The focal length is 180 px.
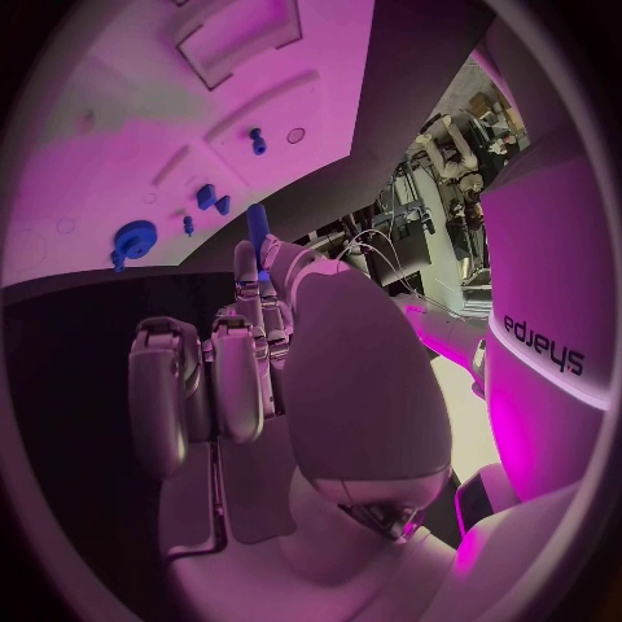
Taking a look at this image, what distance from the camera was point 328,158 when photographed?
0.789 feet

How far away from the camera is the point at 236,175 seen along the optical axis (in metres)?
0.182

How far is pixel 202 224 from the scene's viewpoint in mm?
246

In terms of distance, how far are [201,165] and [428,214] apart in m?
1.649

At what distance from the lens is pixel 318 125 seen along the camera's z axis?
160mm

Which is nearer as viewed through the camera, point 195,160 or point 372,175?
point 195,160

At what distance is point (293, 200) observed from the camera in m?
0.343

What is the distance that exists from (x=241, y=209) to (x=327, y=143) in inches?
6.39

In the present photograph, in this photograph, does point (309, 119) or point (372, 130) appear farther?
point (372, 130)

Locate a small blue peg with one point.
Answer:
(257,220)

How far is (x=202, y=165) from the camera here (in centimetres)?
13.9

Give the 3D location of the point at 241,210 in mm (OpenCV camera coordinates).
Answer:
(-110, -138, 271)

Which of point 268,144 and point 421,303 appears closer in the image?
point 268,144

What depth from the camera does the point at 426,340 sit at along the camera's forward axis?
400mm

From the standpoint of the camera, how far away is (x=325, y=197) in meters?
0.405

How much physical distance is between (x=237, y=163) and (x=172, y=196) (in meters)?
0.081

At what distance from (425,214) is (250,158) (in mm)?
1589

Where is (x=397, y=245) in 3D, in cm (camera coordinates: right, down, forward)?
(78.2, -44.7, 135.0)
